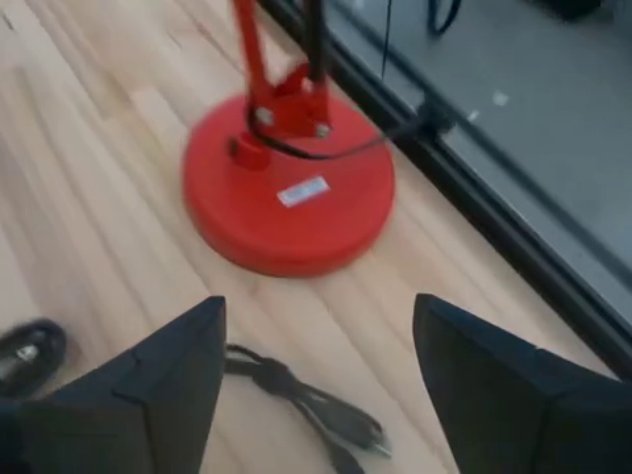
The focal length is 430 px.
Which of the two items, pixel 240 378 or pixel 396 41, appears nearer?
pixel 240 378

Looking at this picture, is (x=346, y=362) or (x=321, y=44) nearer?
(x=321, y=44)

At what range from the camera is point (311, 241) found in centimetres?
26.2

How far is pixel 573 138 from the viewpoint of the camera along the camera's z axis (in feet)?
5.72

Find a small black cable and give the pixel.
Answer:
(307, 400)

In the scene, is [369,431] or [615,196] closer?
[369,431]

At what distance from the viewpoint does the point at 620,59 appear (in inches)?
80.46

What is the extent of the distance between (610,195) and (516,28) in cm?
89.6

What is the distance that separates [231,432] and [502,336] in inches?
7.29

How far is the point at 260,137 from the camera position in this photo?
247 millimetres

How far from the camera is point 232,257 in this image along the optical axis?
0.27 m

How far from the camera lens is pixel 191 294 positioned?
258 millimetres

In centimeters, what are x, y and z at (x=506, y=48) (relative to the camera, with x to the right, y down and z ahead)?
(82.9, -82.8, 193.1)

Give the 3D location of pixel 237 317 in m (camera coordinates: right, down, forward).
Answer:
(-0.048, 0.049, 0.257)

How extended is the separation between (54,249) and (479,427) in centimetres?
26.1

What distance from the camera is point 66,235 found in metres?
0.26

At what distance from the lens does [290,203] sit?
0.888ft

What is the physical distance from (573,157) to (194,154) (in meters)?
1.79
